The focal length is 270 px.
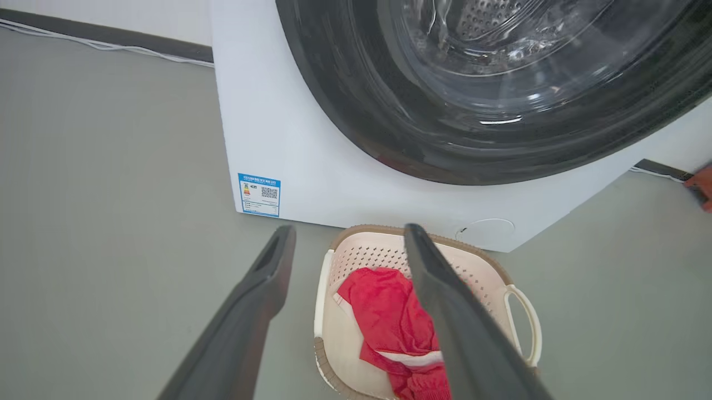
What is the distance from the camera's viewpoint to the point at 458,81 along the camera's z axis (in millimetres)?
328

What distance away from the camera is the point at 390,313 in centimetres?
44.7

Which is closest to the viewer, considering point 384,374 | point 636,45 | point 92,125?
point 636,45

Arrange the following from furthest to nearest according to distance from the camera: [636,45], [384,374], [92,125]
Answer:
[92,125]
[384,374]
[636,45]

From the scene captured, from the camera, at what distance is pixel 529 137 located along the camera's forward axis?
348mm

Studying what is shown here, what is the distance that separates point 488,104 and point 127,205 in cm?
63.1

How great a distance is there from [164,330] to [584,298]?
848 millimetres

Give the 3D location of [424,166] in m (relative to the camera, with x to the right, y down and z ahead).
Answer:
(0.096, -0.034, 0.371)

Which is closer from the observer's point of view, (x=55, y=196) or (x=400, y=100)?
(x=400, y=100)

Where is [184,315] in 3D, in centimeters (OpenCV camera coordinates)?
(-26.0, 19.2, 41.3)

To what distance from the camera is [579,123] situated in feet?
1.094

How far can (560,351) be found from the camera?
1.719ft

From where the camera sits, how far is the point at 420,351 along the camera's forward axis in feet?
1.338

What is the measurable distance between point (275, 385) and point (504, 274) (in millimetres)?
399

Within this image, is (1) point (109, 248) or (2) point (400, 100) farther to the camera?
(1) point (109, 248)

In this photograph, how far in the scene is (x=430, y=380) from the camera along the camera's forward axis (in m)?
0.378

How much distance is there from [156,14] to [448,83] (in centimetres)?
86.4

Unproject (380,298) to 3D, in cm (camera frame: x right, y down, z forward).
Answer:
(4.6, 18.1, 46.2)

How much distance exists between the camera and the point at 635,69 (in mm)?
299

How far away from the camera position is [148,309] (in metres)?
0.408

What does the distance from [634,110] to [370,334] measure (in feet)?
1.543

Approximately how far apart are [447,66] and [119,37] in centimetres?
94.1
